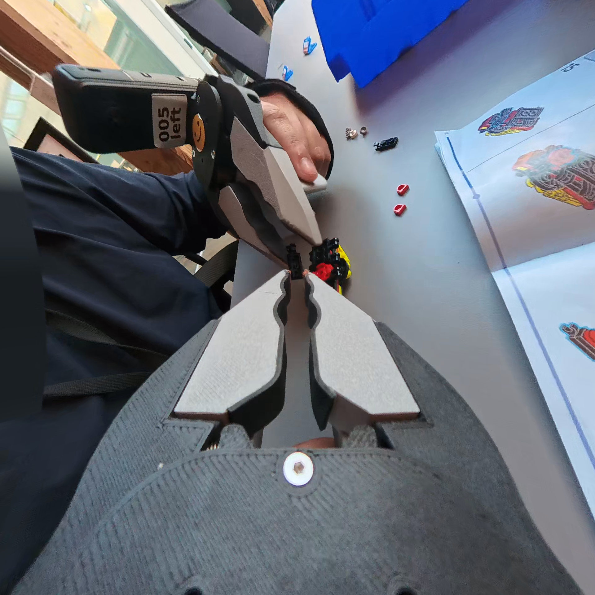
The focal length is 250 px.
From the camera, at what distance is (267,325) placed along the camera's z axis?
0.09 meters

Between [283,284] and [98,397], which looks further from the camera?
[98,397]

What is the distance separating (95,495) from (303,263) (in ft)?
0.70

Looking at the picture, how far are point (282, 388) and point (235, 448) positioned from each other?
0.03 meters

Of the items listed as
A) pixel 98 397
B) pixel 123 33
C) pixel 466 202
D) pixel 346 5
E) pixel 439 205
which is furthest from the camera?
pixel 123 33

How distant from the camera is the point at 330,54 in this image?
0.932 ft

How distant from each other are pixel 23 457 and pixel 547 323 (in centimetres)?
33.4

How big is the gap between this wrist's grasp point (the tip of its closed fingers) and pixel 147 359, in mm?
212

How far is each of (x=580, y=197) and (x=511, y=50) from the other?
17.0 cm

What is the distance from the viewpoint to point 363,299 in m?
0.18

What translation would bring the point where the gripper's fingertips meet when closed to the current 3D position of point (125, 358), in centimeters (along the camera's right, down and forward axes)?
(-17.8, 7.7, 10.6)

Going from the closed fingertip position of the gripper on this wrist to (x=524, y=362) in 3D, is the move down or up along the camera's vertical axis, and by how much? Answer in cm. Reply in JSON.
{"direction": "down", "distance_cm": 4.4}

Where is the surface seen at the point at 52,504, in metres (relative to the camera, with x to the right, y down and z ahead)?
(-0.176, 0.150, 0.180)

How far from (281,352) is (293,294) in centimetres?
15.6

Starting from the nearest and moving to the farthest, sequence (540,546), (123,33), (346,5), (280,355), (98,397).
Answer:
1. (540,546)
2. (280,355)
3. (98,397)
4. (346,5)
5. (123,33)

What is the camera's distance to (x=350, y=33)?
0.27 meters

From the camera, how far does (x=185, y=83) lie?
7.53 inches

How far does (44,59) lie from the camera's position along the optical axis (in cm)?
68.0

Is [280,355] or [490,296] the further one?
[490,296]

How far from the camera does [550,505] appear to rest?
3.62 inches

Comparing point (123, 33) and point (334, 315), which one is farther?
point (123, 33)

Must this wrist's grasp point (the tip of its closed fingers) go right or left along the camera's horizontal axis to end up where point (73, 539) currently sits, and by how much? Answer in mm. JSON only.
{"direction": "left", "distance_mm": 39}

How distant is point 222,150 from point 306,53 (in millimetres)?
547

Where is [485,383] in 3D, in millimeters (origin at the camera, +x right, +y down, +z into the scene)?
(89, 41, 118)

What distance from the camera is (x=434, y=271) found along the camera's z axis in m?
0.16

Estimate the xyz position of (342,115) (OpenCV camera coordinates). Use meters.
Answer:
(0.058, -0.236, 0.324)

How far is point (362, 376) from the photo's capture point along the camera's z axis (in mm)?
74
